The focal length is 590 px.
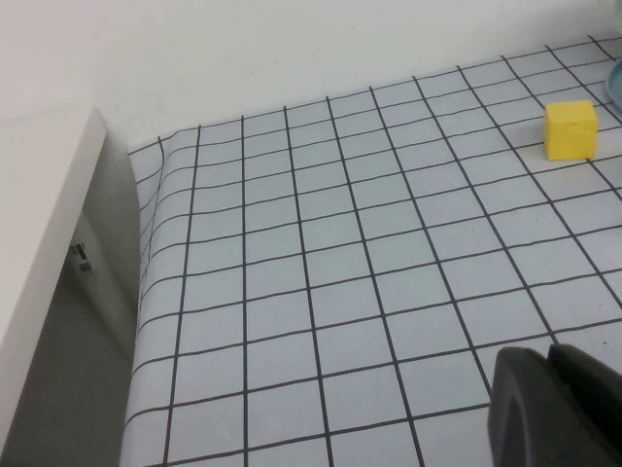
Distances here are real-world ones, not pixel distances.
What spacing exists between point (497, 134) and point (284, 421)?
0.367 m

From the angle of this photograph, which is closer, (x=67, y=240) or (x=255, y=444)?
(x=255, y=444)

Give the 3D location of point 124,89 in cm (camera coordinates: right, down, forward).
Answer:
(-22.1, -17.5, 69.7)

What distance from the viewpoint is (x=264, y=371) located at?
0.416 metres

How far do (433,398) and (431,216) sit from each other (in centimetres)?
18.5

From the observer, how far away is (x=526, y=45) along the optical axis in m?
0.714

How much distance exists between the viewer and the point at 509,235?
47.6 cm

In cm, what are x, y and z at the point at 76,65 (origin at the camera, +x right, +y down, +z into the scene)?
(-26.8, -19.6, 67.4)

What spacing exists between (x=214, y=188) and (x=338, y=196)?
0.138 m

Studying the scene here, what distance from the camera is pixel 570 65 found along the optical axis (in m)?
0.674

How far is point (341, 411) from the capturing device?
0.380 metres

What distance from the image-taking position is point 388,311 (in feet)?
1.435

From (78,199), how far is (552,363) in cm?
57.0

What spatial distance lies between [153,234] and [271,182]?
0.425 ft

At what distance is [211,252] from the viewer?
531 mm

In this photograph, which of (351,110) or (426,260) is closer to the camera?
(426,260)

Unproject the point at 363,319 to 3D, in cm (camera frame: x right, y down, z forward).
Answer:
(3.7, 5.9, 43.6)

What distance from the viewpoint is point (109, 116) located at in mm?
716

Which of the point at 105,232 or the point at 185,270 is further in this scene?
the point at 105,232

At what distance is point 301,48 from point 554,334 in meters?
0.443

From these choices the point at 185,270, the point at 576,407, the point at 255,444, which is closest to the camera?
the point at 576,407

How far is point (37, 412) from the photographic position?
2.928 feet

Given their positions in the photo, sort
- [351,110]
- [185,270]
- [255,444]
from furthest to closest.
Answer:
[351,110] > [185,270] > [255,444]
